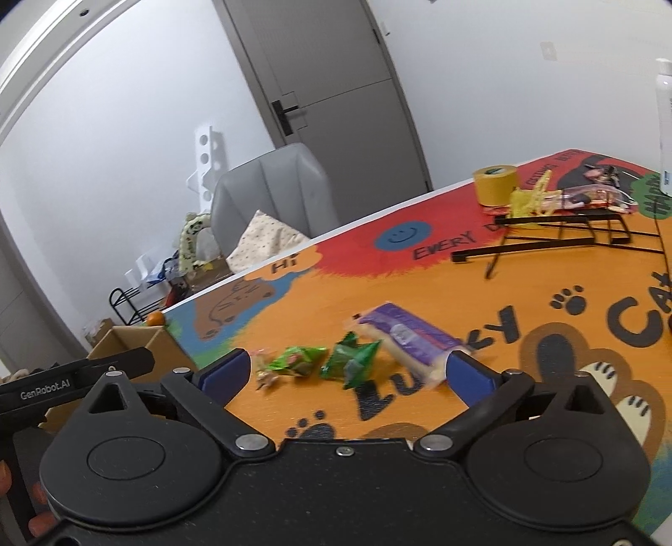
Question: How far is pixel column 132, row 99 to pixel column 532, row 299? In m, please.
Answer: I get 2.272 meters.

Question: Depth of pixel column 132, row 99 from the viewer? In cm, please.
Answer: About 144.5 centimeters.

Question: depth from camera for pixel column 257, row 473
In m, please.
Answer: I'd estimate 0.048 meters.

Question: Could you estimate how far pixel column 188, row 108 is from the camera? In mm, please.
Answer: 1569 millimeters.

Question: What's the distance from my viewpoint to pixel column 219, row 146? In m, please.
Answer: 1.724 meters.

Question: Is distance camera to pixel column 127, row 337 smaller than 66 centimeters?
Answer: Yes.

